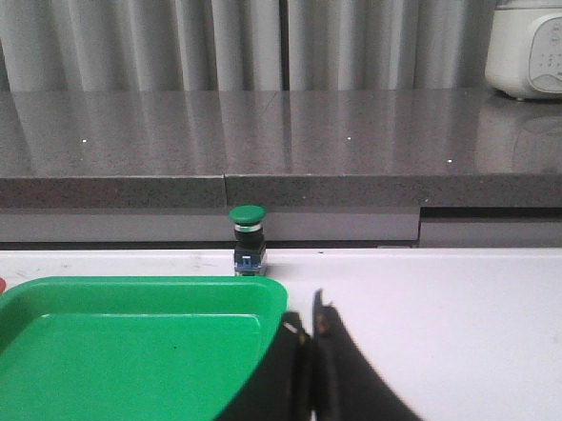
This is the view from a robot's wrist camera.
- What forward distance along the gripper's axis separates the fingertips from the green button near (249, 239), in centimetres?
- 34.0cm
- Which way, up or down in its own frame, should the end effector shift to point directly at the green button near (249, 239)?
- down
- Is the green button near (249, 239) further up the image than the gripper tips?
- yes
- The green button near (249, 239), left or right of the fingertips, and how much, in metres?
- 0.059m left
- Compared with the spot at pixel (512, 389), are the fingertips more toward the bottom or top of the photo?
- top
